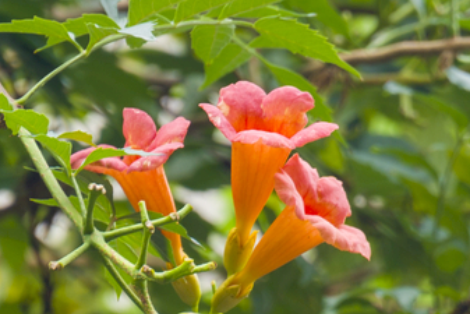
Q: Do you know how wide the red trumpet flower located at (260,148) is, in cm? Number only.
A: 4.0
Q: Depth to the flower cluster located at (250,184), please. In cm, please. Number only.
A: 48.1
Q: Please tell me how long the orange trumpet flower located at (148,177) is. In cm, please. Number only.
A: 7.0
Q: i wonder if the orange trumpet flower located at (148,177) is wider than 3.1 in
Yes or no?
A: no
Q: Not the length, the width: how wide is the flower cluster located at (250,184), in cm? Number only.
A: 9.8
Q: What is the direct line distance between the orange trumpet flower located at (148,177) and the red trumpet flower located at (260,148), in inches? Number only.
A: 1.5
